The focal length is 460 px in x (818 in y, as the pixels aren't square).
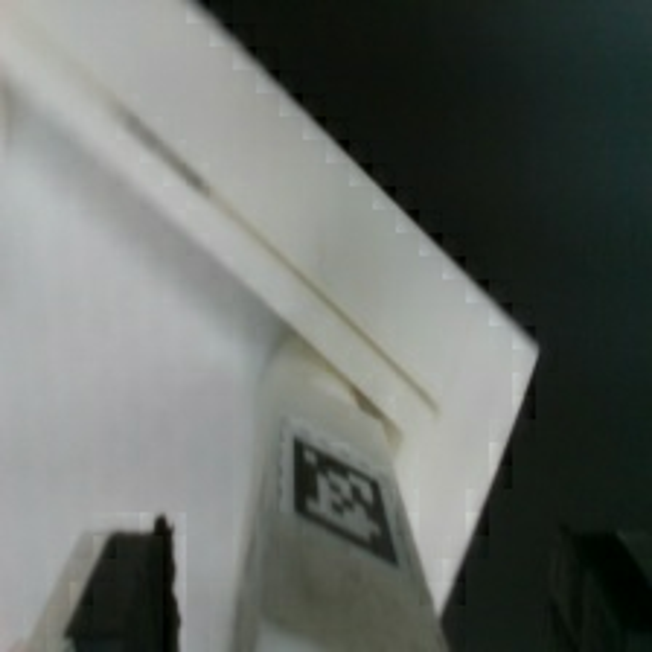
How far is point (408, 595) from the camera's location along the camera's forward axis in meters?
0.079

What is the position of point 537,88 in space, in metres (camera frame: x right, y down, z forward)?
(0.064, -0.041, 0.144)

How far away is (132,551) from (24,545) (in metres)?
0.098

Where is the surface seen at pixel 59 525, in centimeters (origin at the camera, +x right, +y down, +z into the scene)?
(-8.6, 3.7, 14.7)

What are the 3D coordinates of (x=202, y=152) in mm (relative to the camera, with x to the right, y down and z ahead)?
(-31, -23, 111)

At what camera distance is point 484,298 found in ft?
0.402

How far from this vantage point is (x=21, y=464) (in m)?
0.143

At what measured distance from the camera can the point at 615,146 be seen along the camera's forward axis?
14.9cm

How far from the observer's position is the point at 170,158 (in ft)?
0.363

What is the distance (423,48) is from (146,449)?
4.37 inches

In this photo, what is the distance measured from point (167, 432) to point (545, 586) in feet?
0.453

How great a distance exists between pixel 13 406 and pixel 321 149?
0.105 m

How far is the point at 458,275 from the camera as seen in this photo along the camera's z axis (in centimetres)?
12.1

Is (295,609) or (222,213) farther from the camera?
(222,213)

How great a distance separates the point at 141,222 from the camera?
5.38 inches

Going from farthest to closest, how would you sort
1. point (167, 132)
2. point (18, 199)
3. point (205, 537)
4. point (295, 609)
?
point (205, 537), point (18, 199), point (167, 132), point (295, 609)

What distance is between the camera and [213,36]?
10.8cm

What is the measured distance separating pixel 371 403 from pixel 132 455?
0.078 m

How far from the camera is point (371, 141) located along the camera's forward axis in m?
0.142

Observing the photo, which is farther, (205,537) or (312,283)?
(205,537)

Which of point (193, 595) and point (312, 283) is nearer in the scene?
point (312, 283)

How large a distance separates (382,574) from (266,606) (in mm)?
23

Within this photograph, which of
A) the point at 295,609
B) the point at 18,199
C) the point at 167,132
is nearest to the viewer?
the point at 295,609
